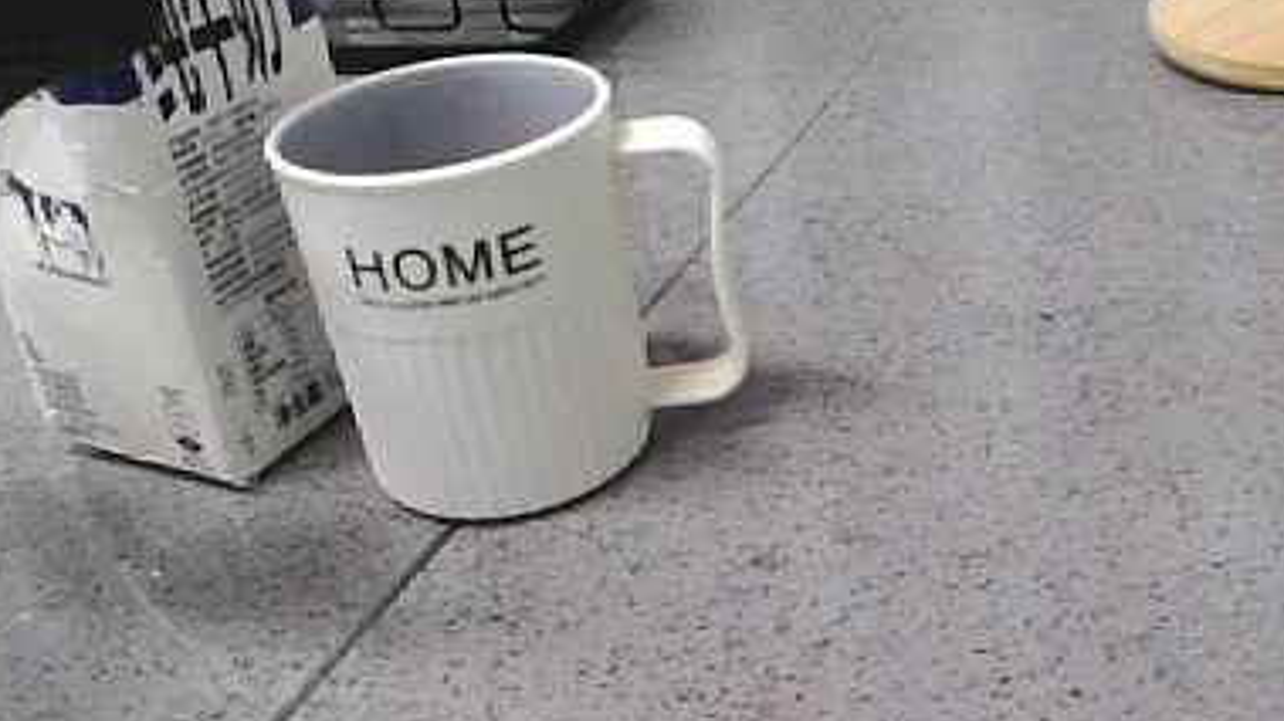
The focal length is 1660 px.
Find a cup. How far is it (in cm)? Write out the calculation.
Pixel: (486, 299)
Endpoints: (461, 60), (602, 484)
Apparent size = sqrt((602 - 461)^2 + (484 - 60)^2) = 447 px
Physical size ≈ 11.5 cm
Distance = focal length * physical size / apparent size = 1660 * 11.5 / 447 = 42.7 cm
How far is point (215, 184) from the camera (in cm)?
41.8
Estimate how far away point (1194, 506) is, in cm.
39.3
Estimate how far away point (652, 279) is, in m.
0.533
